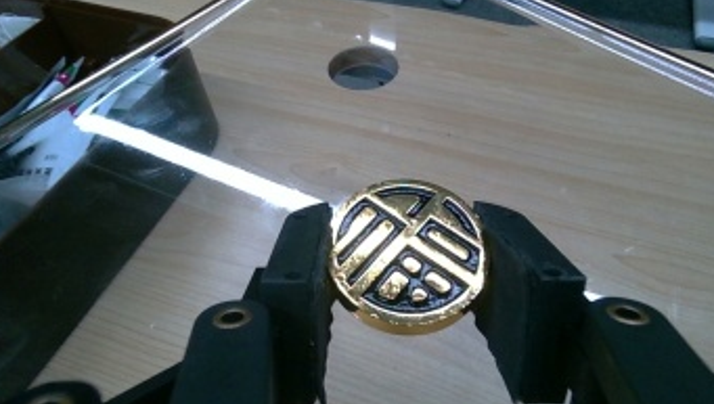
is there a round gold-and-black knob here
Return a boolean.
True
Tell me if the spot at pixel (532, 346) is farther away than the spot at pixel (95, 128). Return a boolean.
False
